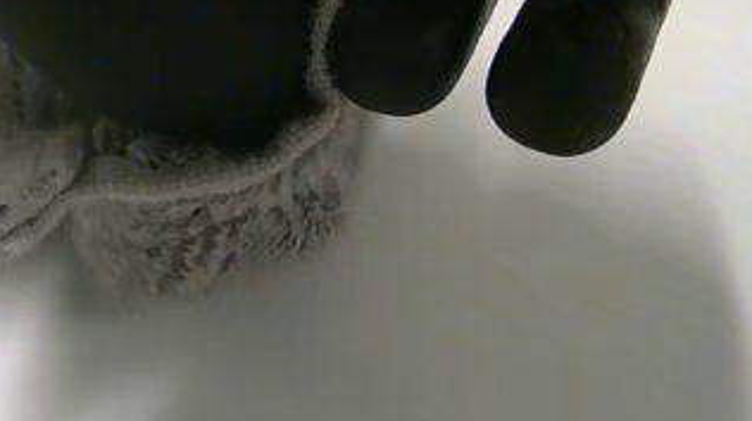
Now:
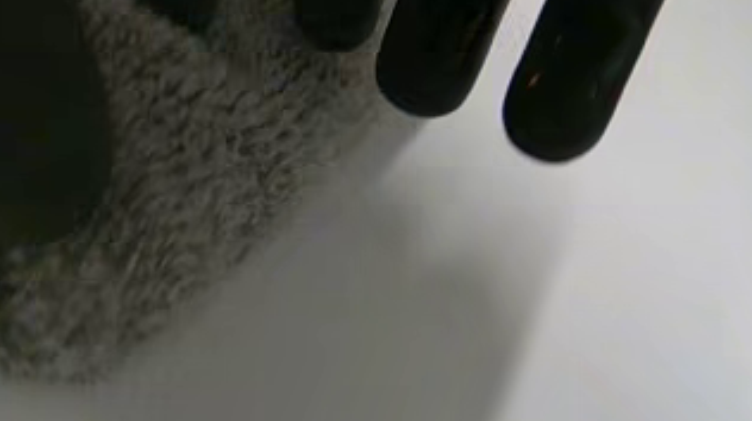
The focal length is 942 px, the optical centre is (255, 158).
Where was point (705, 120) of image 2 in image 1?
[711, 57]
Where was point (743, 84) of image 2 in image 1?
[730, 0]
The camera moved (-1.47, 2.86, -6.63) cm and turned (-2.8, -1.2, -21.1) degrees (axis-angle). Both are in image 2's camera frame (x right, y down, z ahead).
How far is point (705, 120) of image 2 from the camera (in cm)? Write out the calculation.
Match in image 1: (711, 57)
Lens distortion: small
Without the rotation = (711, 57) rotated by (2.8, 1.2, 21.1) degrees = (750, 187)
Disparity in y = 187 - 120 = 67 px
Pixels from centre = 187 - 158 = 29 px
Depth = (focal length × move down - pixels from centre × move ahead) / disparity = (942 × 2.86 - 29 × (-6.63)) / 67 = (2694.12 - (-192.27)) / 67 = 2886.39 / 67 = 43.1 cm
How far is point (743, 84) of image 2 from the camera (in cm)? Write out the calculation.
Match in image 1: (730, 0)
Lens distortion: small
Without the rotation = (730, 0) rotated by (2.8, 1.2, 21.1) degrees = (791, 140)
Disparity in y = 140 - 84 = 56 px
Pixels from centre = 140 - 158 = -18 px
Depth = (focal length × move down - pixels from centre × move ahead) / disparity = (942 × 2.86 - (-18) × (-6.63)) / 56 = (2694.12 - 119.34) / 56 = 2574.78 / 56 = 46.0 cm
